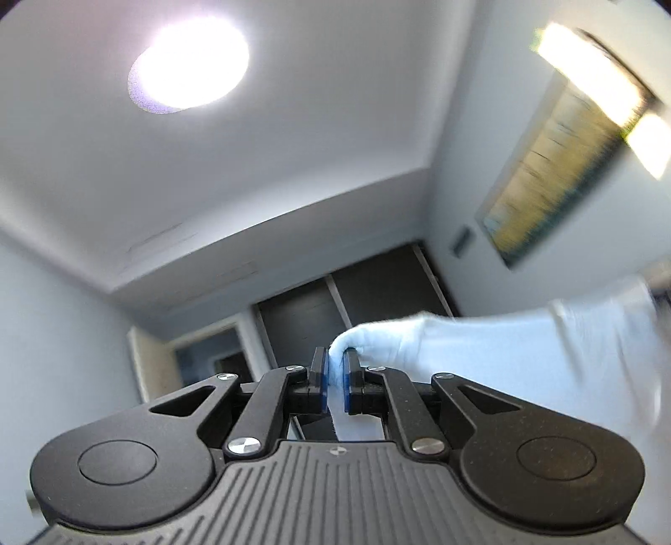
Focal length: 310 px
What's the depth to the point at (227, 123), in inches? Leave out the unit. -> 55.9
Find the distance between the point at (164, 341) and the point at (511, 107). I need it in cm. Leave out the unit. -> 309.7
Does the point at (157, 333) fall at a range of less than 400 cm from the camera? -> Yes.
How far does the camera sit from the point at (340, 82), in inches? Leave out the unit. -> 56.4
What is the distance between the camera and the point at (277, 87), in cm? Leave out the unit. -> 133.9
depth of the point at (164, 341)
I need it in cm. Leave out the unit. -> 251.7
